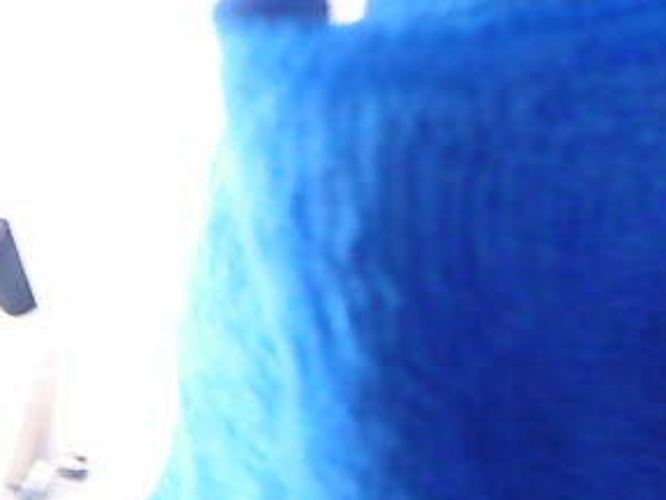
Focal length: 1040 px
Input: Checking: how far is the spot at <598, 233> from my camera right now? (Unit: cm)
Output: 10 cm
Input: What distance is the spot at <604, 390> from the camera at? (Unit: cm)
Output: 10 cm
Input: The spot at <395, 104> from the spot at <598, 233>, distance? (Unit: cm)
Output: 2 cm
